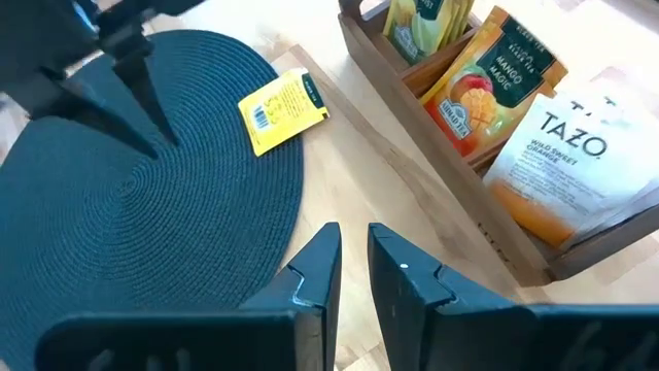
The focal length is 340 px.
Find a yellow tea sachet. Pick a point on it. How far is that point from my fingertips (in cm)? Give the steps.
Where the fingertips would meet: at (359, 240), depth: about 10.9 cm
Yellow tea sachet: at (282, 108), depth: about 30.6 cm
Ahead = object depth - fingertip depth = 30.6 - 10.9 = 19.7 cm
Right of the fingertips: about -5.1 cm
Down from the fingertips: about -8.7 cm
Straight-line distance = sqrt(ahead^2 + right^2 + down^2) = sqrt(19.7^2 + (-5.1)^2 + (-8.7)^2) = 22.1 cm
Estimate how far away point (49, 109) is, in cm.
19.3
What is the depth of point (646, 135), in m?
0.165
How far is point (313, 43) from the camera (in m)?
0.333
